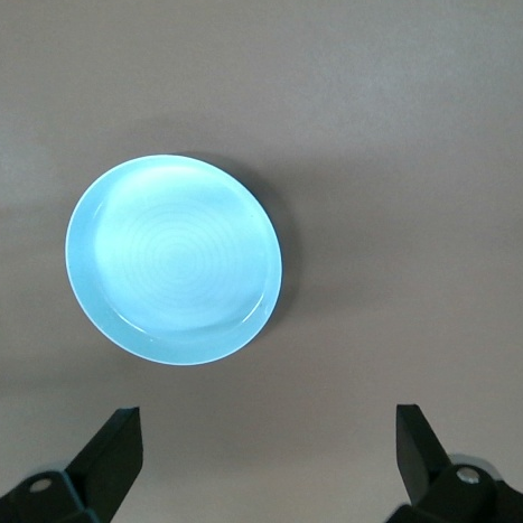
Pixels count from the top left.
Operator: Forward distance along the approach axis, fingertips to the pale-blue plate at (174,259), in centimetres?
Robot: 22.8 centimetres
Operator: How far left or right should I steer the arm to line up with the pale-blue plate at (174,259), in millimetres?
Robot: 97 millimetres to the left
